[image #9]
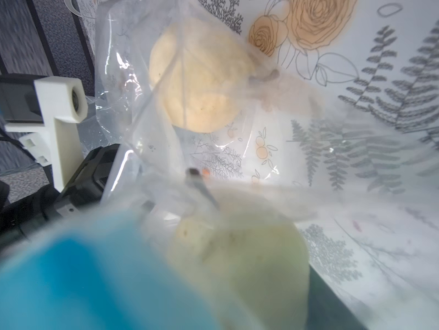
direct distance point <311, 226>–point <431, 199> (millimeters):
76
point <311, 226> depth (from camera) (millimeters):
148
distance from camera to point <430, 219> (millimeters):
90
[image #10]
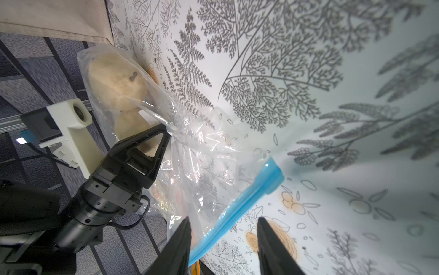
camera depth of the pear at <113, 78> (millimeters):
203
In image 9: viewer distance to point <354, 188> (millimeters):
115
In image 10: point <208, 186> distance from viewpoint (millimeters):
203
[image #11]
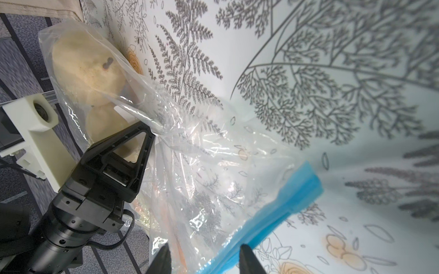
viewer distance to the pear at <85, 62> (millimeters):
184
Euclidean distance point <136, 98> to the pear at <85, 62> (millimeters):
57
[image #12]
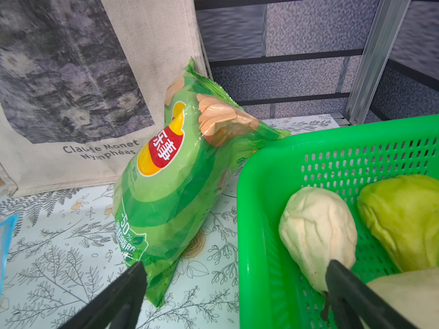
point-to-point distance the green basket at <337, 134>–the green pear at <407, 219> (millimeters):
85
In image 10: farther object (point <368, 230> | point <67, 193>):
point <67, 193>
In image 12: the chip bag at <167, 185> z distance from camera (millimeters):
156
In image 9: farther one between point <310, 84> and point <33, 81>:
point <33, 81>
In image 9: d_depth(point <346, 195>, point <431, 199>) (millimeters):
32
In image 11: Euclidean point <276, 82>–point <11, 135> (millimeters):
219
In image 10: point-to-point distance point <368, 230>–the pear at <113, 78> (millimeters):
277
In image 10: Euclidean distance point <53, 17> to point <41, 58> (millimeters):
376
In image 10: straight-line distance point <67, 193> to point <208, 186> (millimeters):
750
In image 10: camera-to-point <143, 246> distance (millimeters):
681
